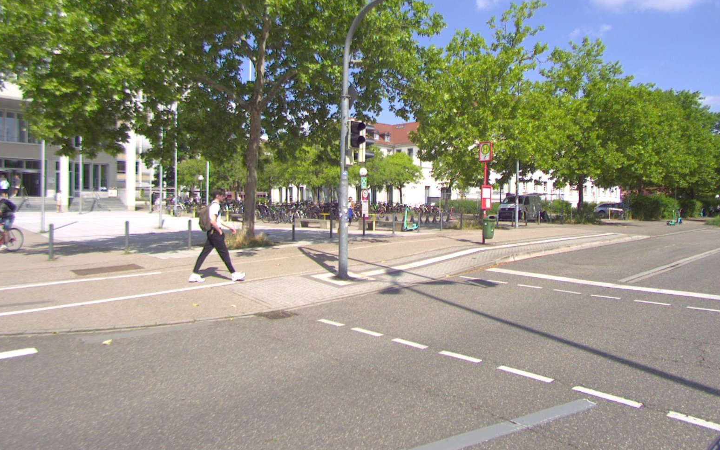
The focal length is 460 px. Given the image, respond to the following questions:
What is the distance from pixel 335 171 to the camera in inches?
1193

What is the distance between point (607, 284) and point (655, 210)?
1638 inches

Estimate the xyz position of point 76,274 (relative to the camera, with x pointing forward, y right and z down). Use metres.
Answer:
(8.97, -5.46, 0.92)

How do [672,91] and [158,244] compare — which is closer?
[158,244]

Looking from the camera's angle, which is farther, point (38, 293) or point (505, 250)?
point (505, 250)

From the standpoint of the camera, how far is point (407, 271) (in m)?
10.6

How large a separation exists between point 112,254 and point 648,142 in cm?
3009

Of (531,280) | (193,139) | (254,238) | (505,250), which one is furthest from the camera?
(193,139)

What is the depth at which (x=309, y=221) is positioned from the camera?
27.1 m

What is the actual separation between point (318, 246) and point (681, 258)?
10581 millimetres

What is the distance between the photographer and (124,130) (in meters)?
13.8

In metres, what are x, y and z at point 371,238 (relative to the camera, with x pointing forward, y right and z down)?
(15.09, 0.38, 0.43)

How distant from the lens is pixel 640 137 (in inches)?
1163

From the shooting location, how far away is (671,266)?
1209 cm

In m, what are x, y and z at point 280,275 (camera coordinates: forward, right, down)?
(9.53, -1.63, 1.00)

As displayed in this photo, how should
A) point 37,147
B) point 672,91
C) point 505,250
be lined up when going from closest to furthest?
point 505,250 → point 37,147 → point 672,91

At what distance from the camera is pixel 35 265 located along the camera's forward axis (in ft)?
31.8

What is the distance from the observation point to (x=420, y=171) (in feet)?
152

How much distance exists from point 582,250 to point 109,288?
13.5m

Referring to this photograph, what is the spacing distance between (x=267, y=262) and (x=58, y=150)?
6.68m

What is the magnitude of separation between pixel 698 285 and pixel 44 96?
13745mm

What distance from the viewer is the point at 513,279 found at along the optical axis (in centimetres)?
971
